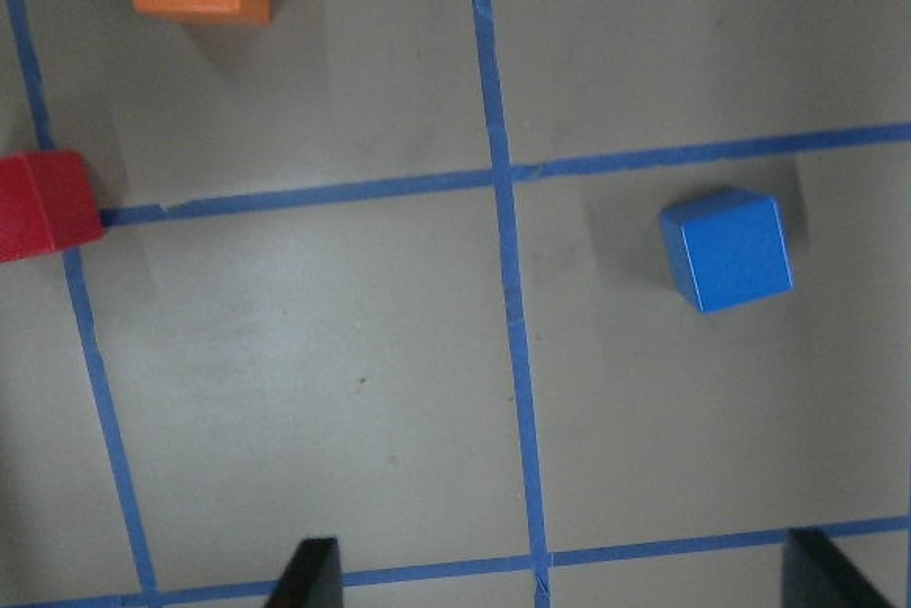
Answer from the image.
My fingers vs the red block: how far apart, left to right in cm?
Answer:
left 24 cm
Q: Based on the wrist camera image, which vertical direction must the end effector shift to point directly at the red block?
Answer:
up
How far from the camera would you say the red block is in cm?
Answer:
approximately 36 cm
